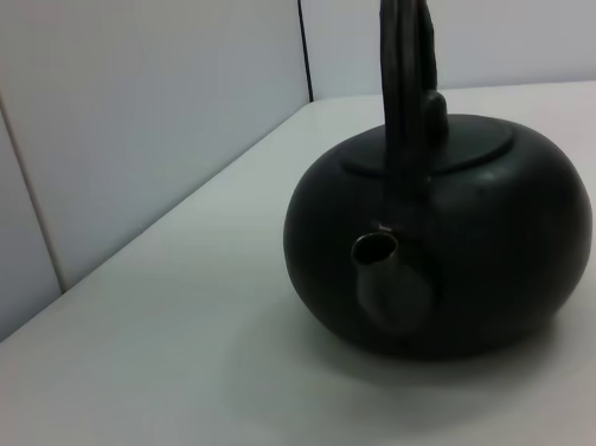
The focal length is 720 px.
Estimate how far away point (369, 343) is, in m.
0.321
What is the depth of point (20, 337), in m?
0.422
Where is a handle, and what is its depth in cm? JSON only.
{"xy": [407, 71], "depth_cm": 27.4}
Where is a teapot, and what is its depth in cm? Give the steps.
Pixel: (443, 237)
Endpoints: (334, 147), (586, 262)
Apparent size = sqrt((586 - 334)^2 + (262 - 147)^2) = 277 px
Physical size: about 11.7 cm
Depth = focal length * physical size / apparent size = 720 * 11.7 / 277 = 30.4 cm
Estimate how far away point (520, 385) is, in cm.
29.7
